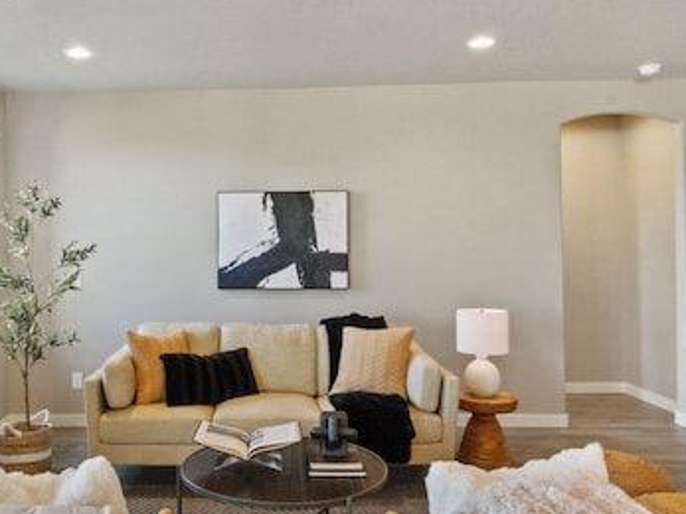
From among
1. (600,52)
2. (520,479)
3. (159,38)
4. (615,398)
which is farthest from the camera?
(615,398)

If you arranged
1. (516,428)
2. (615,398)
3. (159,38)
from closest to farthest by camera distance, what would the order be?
(159,38) → (516,428) → (615,398)

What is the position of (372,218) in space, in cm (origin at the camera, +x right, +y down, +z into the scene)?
(20, -30, 484)

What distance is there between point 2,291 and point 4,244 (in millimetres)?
377

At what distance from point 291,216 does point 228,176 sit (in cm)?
58

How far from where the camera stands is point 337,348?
13.8ft

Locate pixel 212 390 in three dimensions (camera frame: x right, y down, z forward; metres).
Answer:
(-0.82, 0.82, 3.76)

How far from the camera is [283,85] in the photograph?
15.3 ft

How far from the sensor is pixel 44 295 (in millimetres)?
4511

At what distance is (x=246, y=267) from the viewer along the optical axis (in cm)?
469

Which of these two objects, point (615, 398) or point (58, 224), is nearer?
point (58, 224)

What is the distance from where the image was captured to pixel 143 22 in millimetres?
3174

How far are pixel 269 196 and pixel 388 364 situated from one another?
159 centimetres

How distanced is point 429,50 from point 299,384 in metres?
2.29

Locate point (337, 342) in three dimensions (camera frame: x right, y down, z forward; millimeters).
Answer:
(-64, 575, 4233)

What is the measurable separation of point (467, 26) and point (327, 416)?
88.5 inches

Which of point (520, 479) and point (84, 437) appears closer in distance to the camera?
point (520, 479)

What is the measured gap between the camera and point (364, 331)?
4.11 meters

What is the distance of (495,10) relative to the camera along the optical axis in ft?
10.9

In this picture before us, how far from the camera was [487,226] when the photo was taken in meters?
4.94

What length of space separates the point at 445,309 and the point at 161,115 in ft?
8.71

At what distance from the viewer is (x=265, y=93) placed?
186 inches
